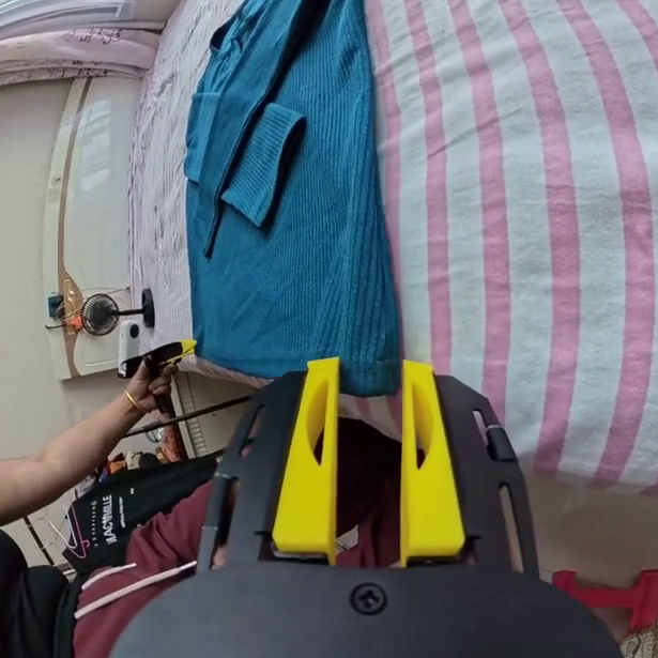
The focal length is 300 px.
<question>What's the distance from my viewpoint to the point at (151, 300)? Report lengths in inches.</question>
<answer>56 in.</answer>
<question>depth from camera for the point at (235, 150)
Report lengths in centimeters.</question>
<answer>44 cm.</answer>
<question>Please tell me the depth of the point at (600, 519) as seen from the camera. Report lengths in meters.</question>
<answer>0.56 m.</answer>
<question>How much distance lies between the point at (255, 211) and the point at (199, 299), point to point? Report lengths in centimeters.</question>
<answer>39 cm.</answer>
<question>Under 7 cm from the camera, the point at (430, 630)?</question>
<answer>Yes.</answer>
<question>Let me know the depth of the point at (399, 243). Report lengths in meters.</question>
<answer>0.23 m.</answer>
